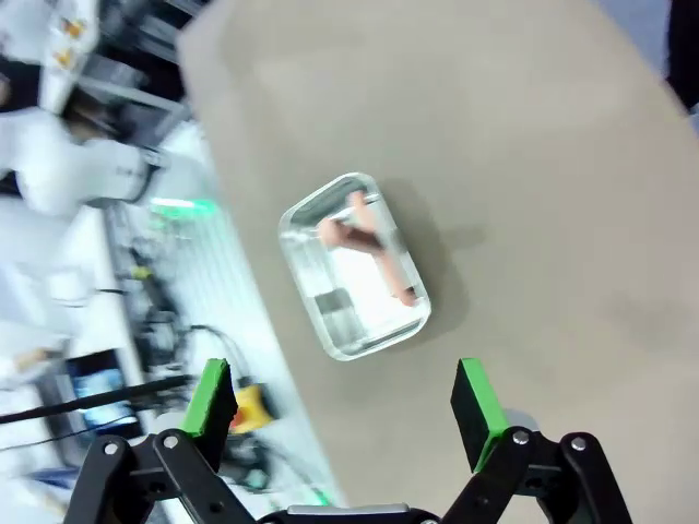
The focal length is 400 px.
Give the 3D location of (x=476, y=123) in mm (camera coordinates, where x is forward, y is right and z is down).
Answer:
(407, 141, -162)

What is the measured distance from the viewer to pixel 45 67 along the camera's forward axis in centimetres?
141.4

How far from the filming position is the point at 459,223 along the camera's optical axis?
0.419m

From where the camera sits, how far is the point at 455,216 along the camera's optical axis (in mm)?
421

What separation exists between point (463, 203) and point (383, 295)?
140 mm

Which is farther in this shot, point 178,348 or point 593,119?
point 178,348

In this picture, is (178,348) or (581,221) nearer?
(581,221)

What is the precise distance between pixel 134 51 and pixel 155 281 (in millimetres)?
1432

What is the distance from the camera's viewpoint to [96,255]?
1040 millimetres

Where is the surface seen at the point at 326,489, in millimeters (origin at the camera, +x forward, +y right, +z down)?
(677, -47, 422)

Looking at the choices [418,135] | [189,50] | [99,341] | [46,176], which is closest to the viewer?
[418,135]

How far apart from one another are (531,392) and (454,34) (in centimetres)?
42.4

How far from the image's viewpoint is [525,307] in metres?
0.384

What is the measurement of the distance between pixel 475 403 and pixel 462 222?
0.330 m

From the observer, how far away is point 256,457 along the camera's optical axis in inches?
29.05

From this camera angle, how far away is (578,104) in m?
0.351

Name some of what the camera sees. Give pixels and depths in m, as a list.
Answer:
- pan (355,268): 0.480 m

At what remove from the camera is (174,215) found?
809 millimetres
